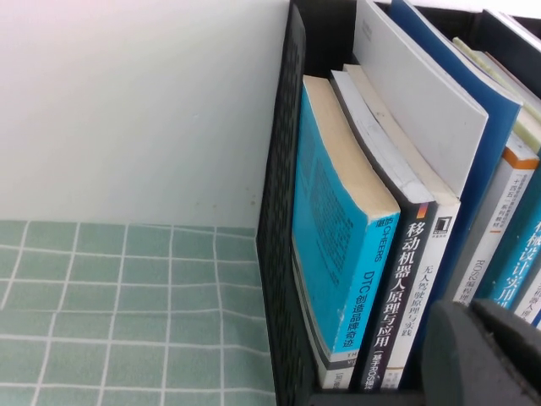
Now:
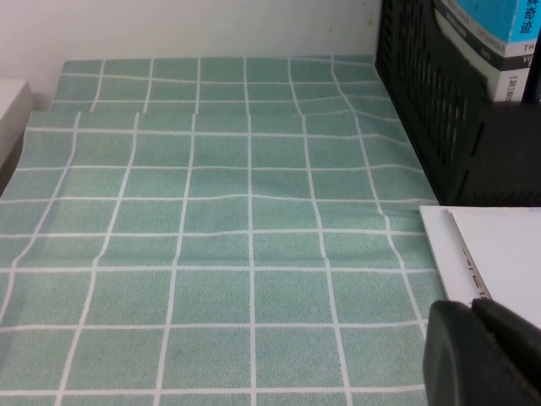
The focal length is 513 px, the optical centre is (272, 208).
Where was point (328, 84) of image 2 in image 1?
[207, 262]
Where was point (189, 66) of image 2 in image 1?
[67, 233]
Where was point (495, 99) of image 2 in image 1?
[324, 387]
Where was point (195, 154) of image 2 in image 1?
[49, 363]
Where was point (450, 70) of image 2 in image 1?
[297, 327]
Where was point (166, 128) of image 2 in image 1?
[21, 328]
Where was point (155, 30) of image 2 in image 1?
[33, 197]
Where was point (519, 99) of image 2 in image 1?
[346, 386]
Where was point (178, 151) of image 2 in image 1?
[29, 362]
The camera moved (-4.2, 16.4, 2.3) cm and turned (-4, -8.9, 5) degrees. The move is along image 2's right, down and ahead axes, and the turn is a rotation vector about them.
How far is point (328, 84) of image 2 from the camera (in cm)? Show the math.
In image 1: (207, 262)
Lens distortion: small
Without the rotation = (207, 262) rotated by (4, 8.9, -5) degrees = (290, 228)
Disparity in y = 228 - 84 = 144 px
Pixels from centre = 228 - 208 = 20 px
Depth = (focal length × move down - pixels from centre × move ahead) / disparity = (513 × 16.4 - 20 × 2.3) / 144 = (8413.2 - 46) / 144 = 8367.2 / 144 = 58.1 cm
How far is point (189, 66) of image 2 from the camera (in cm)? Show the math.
In image 1: (67, 233)
Lens distortion: small
Without the rotation = (67, 233) rotated by (4, 8.9, -5) degrees = (156, 210)
Disparity in y = 210 - 66 = 144 px
Pixels from centre = 210 - 208 = 2 px
Depth = (focal length × move down - pixels from centre × move ahead) / disparity = (513 × 16.4 - 2 × 2.3) / 144 = (8413.2 - 4.6) / 144 = 8408.6 / 144 = 58.4 cm
